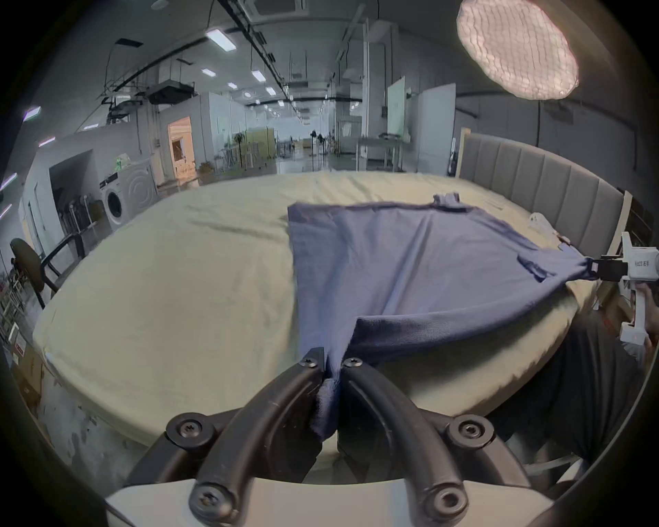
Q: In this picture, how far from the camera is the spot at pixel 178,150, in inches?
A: 188.3 inches.
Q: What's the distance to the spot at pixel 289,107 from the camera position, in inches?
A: 212.6 inches.
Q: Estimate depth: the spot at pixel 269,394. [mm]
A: 64 millimeters.
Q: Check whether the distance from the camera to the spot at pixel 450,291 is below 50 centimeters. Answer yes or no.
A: Yes.
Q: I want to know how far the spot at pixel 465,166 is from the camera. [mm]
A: 1035 millimeters.
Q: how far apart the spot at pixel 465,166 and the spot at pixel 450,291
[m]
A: 1.342 meters.
